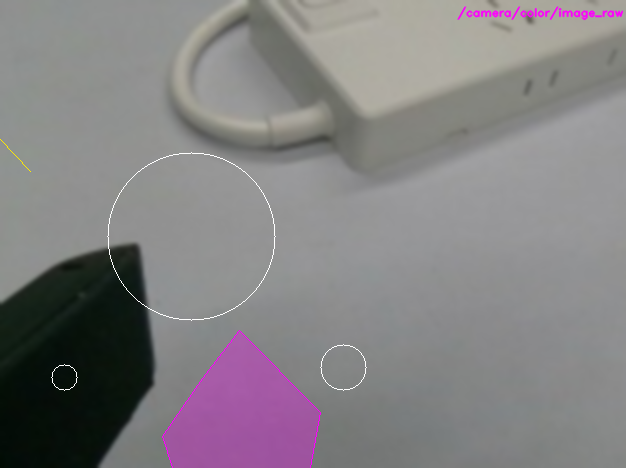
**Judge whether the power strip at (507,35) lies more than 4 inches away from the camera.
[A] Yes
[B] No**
[A]

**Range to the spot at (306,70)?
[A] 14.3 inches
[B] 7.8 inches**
[B]

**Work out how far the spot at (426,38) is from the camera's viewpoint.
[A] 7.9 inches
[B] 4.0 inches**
[A]

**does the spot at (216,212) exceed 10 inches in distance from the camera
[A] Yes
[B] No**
[B]

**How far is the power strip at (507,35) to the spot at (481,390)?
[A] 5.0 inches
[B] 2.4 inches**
[A]

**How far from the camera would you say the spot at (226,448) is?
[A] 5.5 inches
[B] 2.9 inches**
[A]

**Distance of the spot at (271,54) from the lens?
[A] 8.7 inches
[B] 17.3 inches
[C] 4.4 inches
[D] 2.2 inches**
[A]

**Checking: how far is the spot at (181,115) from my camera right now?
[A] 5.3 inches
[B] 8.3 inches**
[B]

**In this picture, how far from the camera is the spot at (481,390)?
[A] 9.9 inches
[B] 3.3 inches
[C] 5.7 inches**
[C]

